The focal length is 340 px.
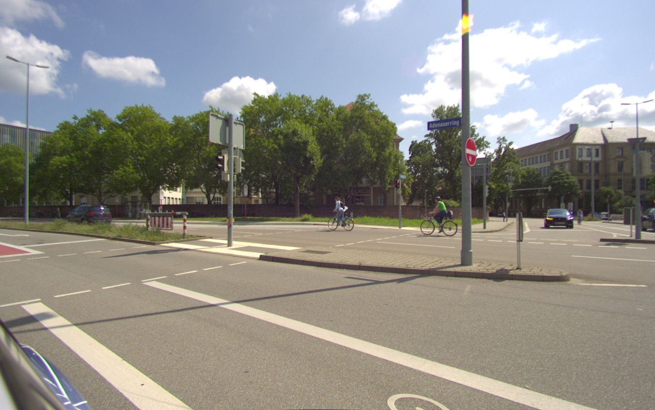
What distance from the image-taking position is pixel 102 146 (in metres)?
53.1

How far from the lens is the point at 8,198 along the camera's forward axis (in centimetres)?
7452

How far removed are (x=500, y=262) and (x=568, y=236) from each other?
13876 mm

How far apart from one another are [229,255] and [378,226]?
16717 mm

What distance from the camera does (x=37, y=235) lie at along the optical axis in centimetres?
1941

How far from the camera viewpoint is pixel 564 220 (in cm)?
2790

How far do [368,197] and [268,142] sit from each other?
86.9 ft

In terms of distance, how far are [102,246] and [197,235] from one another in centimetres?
484

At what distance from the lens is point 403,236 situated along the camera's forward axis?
15.7m

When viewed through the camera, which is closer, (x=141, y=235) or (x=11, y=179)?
(x=141, y=235)

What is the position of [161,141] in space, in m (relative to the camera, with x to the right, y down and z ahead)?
(-26.47, -9.91, 56.16)

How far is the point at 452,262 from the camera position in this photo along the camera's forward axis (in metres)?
7.73

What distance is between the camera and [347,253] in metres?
9.43

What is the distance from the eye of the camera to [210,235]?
17112mm

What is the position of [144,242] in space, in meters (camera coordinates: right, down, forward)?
(-7.11, 1.48, 13.63)

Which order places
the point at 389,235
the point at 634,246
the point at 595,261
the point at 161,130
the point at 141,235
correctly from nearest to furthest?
the point at 595,261 → the point at 634,246 → the point at 141,235 → the point at 389,235 → the point at 161,130

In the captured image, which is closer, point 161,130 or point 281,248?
point 281,248

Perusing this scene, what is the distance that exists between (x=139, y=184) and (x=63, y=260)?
5480 cm

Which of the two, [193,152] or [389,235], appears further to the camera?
[193,152]

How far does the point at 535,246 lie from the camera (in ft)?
37.3

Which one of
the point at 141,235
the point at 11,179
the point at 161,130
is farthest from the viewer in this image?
the point at 11,179

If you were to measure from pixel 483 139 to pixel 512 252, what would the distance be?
6085 cm

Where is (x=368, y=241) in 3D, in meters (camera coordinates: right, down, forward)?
(1.91, 1.49, 13.98)
